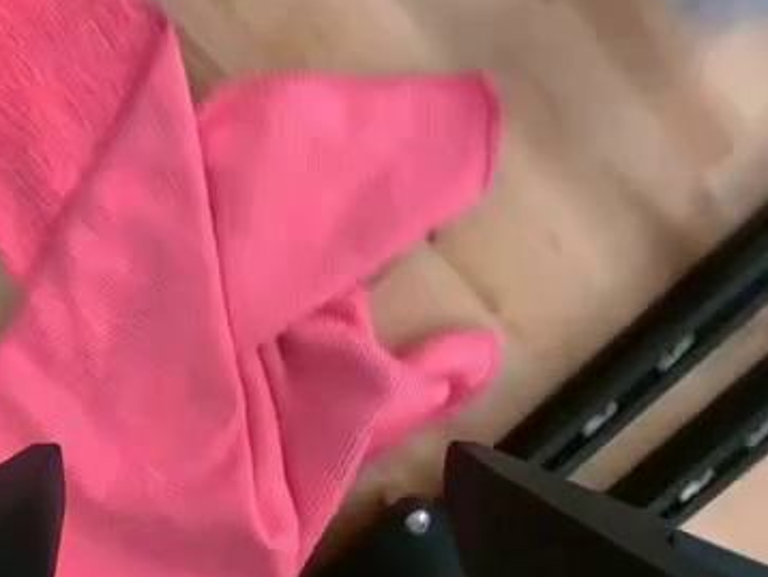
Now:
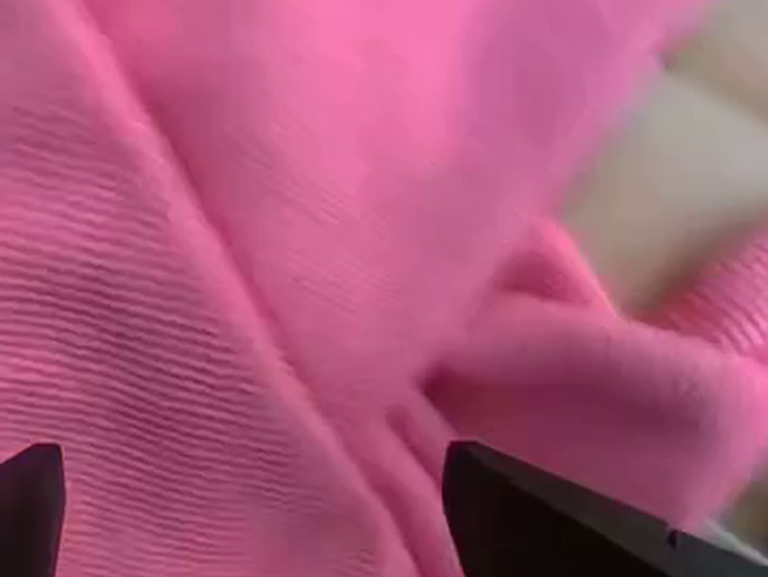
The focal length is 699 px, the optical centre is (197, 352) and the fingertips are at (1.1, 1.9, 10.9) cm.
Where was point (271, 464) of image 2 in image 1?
[201, 350]
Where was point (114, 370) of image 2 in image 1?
[154, 284]
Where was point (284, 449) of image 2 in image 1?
[208, 346]
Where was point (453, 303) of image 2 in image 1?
[305, 306]
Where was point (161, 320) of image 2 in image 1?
[180, 266]
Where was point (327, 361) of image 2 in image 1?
[242, 314]
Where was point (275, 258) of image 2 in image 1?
[241, 260]
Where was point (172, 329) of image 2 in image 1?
[183, 271]
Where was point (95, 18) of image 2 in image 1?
[199, 135]
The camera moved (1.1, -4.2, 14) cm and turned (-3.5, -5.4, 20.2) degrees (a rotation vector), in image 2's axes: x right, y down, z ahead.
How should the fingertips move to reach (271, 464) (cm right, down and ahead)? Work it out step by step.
In image 1: (201, 350)
Lens distortion: small
With the camera's turn undone = (201, 350) rotated by (3.5, 5.4, -20.2) degrees = (257, 295)
Shift in y = 295 - 464 = -169 px
Pixels from centre = 295 - 352 = -57 px
Depth = (focal length * move down - pixels from centre * move ahead) / shift = (699 * (-4.2) - (-57) * 14) / (-169) = (-2935.8 - (-798)) / (-169) = -2137.8 / (-169) = 12.6 cm
Right of the camera = (x - centre x) * depth / focal length = (271 - 197) * 12.6 / 699 = 1.3 cm
Down from the camera = (y - centre y) * depth / focal length = (464 - 352) * 12.6 / 699 = 2.0 cm
From the fingertips = (right, down, depth) - fingertips = (1.3, 2.0, 12.6) - (1.1, 1.9, 10.9) = (0.2, 0.1, 1.7) cm
Is that point where the fingertips would close? no
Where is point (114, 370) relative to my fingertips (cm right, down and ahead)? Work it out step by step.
In image 1: (154, 284)
Lens distortion: small
With the camera's turn undone = (154, 284) rotated by (3.5, 5.4, -20.2) degrees = (190, 249)
Shift in y = 249 - 370 = -121 px
Pixels from centre = 249 - 352 = -103 px
Depth = (focal length * move down - pixels from centre * move ahead) / shift = (699 * (-4.2) - (-103) * 14) / (-121) = (-2935.8 - (-1442)) / (-121) = -1493.8 / (-121) = 12.3 cm
Right of the camera = (x - centre x) * depth / focal length = (114 - 197) * 12.3 / 699 = -1.5 cm
Down from the camera = (y - centre y) * depth / focal length = (370 - 352) * 12.3 / 699 = 0.3 cm
From the fingertips = (right, down, depth) - fingertips = (-1.5, 0.3, 12.3) - (1.1, 1.9, 10.9) = (-2.6, -1.6, 1.4) cm
Is that point where the fingertips would close? no
